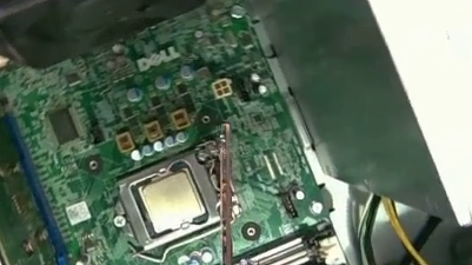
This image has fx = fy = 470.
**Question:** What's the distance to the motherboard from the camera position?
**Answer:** 11.4 inches.

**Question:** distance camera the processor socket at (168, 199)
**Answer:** 11.2 inches.

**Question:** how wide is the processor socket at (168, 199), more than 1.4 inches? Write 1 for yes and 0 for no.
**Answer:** 1

